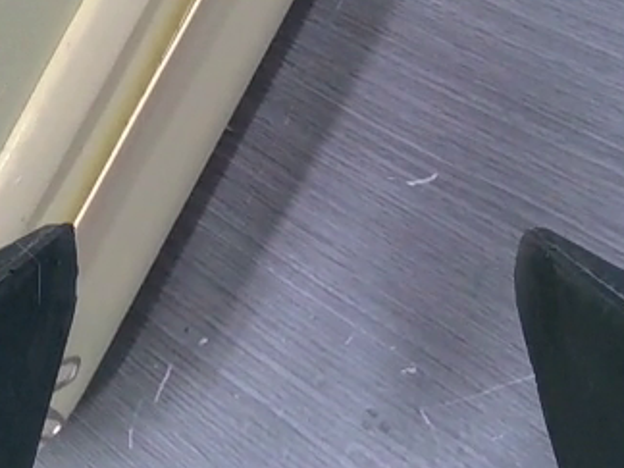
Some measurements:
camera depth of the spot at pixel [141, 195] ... 25 centimeters.
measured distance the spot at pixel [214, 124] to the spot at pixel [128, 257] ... 6 centimeters.
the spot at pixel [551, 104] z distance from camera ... 29 centimeters.
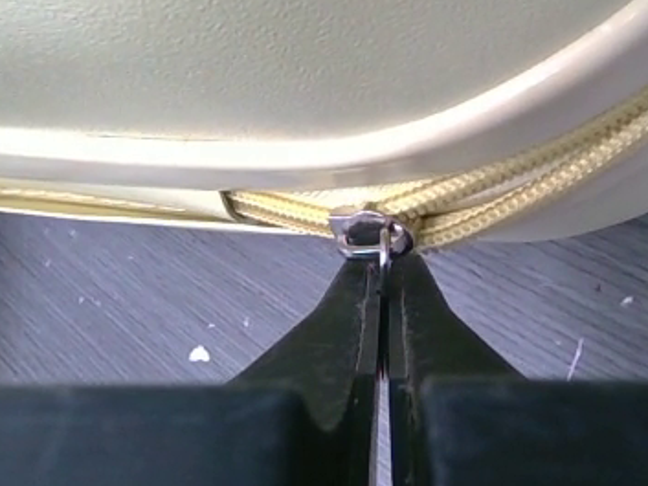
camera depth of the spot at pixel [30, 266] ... 38 centimeters.
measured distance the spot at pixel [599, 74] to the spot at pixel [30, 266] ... 35 centimeters.
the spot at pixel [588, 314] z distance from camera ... 21 centimeters.
